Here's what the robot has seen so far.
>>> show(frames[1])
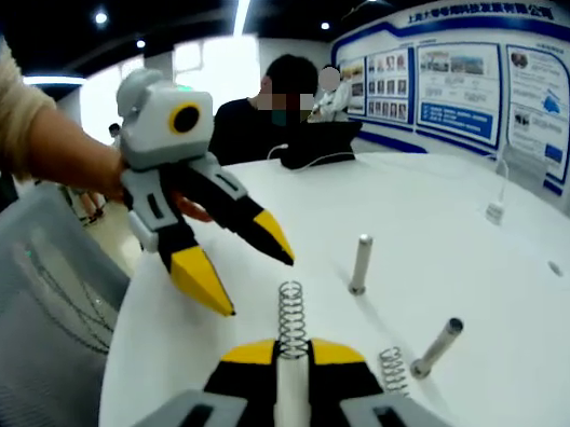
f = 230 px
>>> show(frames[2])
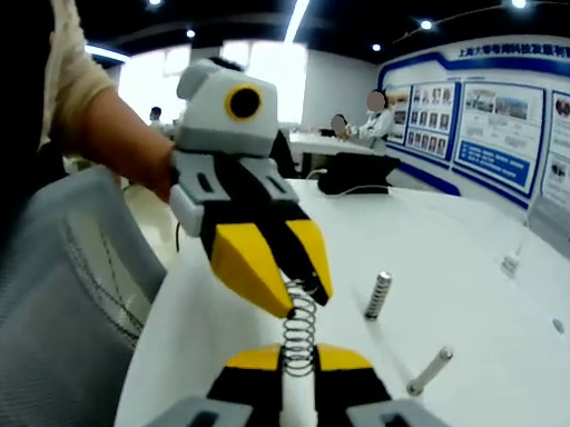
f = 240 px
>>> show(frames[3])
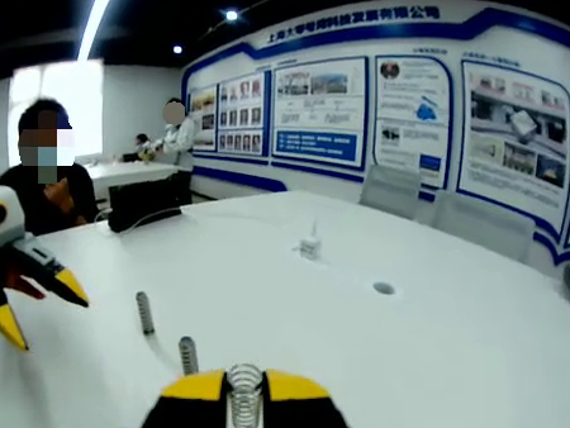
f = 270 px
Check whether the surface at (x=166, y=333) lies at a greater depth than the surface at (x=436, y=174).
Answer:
No.
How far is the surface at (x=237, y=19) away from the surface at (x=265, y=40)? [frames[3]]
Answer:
The distance is about 0.70 m.
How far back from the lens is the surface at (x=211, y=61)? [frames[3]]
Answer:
Somewhere near 3.63 m.
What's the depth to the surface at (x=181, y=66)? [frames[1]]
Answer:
Looks like 3.36 m.
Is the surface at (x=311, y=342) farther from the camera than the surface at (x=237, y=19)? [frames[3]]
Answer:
No.
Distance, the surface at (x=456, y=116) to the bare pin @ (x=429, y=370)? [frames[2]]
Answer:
It comes to 3.07 m.
